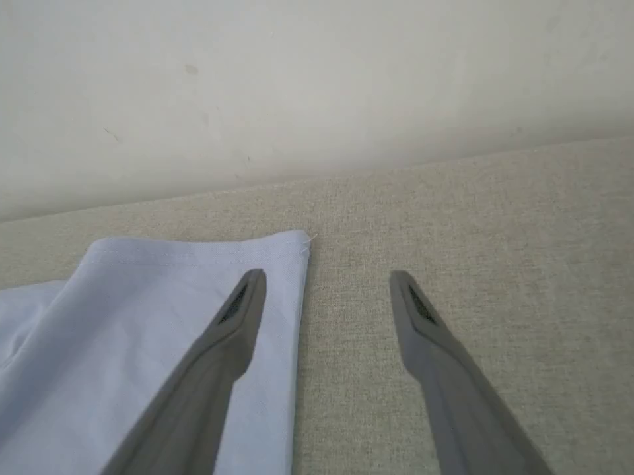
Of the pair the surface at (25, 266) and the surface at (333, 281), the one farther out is the surface at (25, 266).
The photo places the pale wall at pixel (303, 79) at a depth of 25.9 centimeters.
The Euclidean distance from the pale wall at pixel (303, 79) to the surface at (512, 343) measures 23.3 centimeters.
